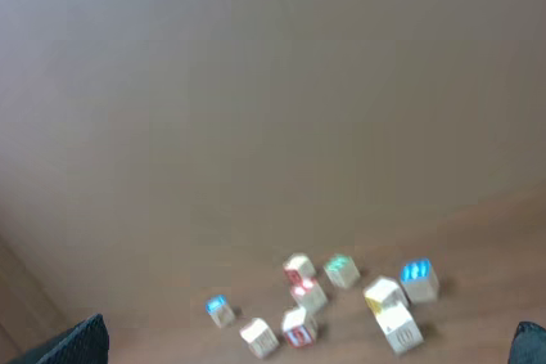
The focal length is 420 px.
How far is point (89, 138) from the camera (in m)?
0.739
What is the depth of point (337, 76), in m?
0.578
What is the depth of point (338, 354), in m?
0.444
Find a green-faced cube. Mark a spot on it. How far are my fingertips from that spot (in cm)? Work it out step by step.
Where the fingertips would meet: at (308, 340), depth ≈ 9.5 cm
Green-faced cube: at (341, 268), depth ≈ 55.5 cm
Ahead = object depth − fingertip depth = 55.5 − 9.5 = 46.0 cm
Right of the fingertips ≈ 4.2 cm
Down from the fingertips ≈ 7.2 cm
Total distance = √(ahead² + right² + down²) = √(46.0² + 4.2² + 7.2²) = 46.7 cm
